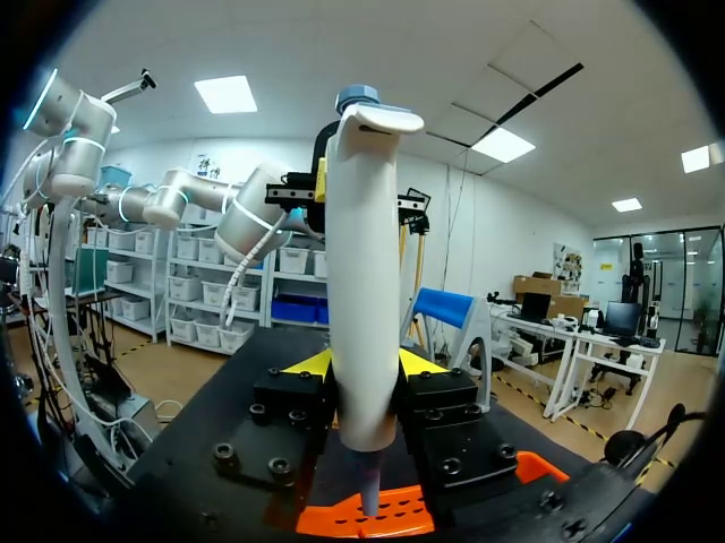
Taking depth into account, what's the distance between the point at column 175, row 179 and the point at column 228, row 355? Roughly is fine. Just about 2.1m.
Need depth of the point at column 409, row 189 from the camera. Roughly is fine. Approximately 2.0m.
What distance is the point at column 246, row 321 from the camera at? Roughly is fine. The camera is 2.3m from the point at column 246, row 321.
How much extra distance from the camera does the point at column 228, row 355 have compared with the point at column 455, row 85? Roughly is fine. The point at column 228, row 355 is 0.6m farther back.
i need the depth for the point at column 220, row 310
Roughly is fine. Approximately 2.0m.
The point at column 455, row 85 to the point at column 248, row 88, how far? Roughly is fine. roughly 1.9m
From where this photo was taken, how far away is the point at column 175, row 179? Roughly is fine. Depth: 0.5m.
